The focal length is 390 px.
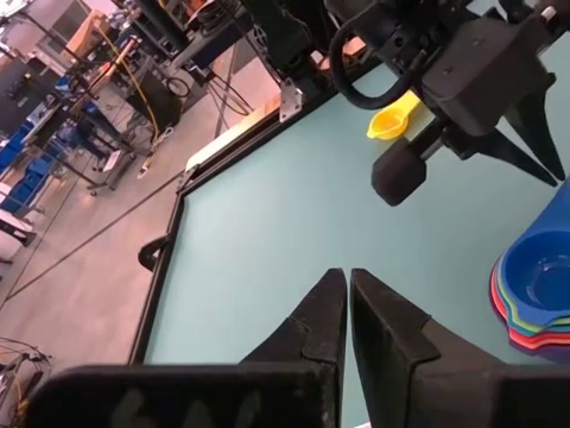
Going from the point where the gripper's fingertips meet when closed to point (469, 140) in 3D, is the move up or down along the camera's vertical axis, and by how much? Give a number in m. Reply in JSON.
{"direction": "up", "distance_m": 0.069}

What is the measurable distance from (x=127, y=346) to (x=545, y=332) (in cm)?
250.0

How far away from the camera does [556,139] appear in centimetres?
35.0

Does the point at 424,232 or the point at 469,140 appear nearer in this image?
the point at 469,140

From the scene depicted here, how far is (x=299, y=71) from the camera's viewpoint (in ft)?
2.218

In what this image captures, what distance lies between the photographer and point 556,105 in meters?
0.372

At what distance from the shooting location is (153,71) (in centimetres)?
415.7

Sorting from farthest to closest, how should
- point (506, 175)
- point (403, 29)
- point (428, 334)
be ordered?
point (506, 175) → point (403, 29) → point (428, 334)

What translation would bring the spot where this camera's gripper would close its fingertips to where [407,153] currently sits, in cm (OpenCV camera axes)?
(6.7, -6.2, 15.3)

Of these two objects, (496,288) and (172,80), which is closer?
(496,288)

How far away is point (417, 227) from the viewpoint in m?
0.399

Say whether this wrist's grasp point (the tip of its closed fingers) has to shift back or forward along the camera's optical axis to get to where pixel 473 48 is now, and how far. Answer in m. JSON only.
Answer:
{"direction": "forward", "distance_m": 0.090}

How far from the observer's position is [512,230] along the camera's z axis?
12.93 inches

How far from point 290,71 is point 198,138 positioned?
3.099 m

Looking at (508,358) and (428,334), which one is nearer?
(428,334)

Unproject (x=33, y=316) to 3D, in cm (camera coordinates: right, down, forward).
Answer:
(-231.5, 95.1, 368.5)

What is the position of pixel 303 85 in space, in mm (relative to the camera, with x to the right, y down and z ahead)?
(34, -230, 688)

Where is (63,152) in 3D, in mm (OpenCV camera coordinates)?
(-2379, -658, 4300)

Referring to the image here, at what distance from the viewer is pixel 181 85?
4458mm

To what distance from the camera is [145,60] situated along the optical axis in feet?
13.204

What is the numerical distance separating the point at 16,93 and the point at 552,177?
14.787 feet

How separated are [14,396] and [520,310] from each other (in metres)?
3.324

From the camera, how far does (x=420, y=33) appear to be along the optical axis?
23.0cm

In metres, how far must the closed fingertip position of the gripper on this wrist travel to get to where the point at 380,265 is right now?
0.308

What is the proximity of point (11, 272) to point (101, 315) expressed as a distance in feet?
10.619

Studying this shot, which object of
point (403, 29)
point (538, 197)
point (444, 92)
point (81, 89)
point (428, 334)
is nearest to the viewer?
point (428, 334)

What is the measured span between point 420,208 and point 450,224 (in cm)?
4.4
